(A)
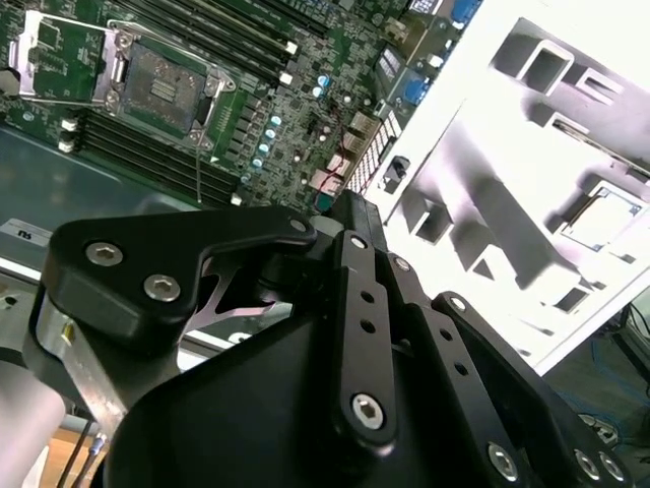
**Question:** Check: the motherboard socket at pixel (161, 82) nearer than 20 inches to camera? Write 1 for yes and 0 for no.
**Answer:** 1

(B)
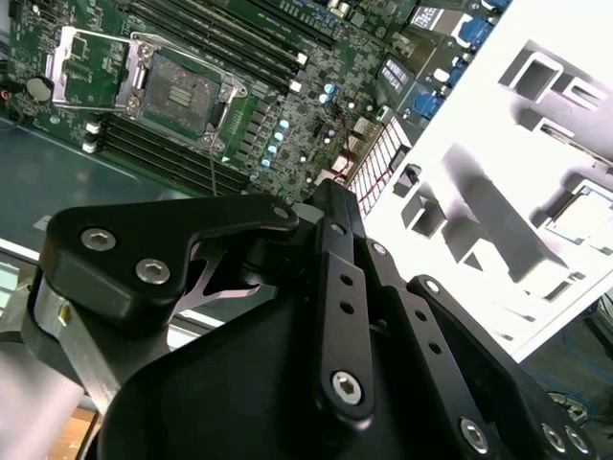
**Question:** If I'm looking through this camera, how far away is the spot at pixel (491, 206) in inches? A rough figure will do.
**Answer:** 14 inches

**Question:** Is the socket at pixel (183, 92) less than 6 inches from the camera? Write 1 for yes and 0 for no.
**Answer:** 0

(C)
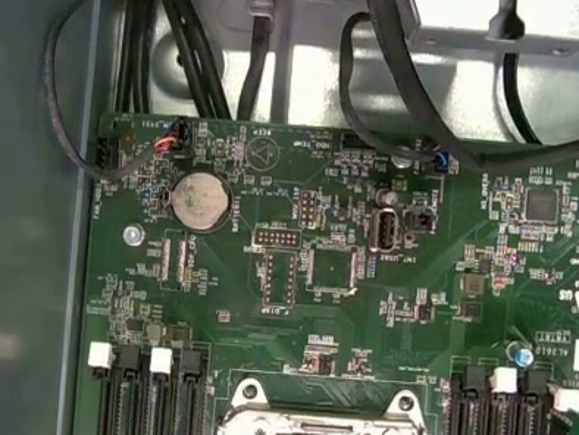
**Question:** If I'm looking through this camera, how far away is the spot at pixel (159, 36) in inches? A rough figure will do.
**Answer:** 9 inches

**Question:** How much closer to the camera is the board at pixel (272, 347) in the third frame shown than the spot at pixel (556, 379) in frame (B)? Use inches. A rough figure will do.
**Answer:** 60 inches

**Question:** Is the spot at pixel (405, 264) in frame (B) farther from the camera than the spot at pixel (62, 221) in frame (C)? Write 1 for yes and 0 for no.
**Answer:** 1

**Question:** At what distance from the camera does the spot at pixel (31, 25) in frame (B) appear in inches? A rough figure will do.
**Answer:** 12 inches

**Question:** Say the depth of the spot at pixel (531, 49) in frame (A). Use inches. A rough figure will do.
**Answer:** 11 inches

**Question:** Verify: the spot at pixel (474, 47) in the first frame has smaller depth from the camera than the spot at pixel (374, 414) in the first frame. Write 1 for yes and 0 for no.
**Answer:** 0

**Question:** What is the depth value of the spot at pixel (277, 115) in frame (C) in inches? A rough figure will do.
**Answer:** 9 inches

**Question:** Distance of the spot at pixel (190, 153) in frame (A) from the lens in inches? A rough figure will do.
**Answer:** 14 inches

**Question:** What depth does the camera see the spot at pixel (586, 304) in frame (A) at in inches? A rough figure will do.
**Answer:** 18 inches

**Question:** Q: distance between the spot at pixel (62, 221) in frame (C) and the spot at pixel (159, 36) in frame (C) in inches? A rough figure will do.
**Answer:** 3 inches

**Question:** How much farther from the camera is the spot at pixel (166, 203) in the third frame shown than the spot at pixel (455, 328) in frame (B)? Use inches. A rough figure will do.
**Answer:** 4 inches

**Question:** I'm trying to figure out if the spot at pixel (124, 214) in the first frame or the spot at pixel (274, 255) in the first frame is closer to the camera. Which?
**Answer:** the spot at pixel (274, 255) in the first frame

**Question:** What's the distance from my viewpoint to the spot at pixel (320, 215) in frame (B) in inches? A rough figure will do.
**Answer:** 5 inches

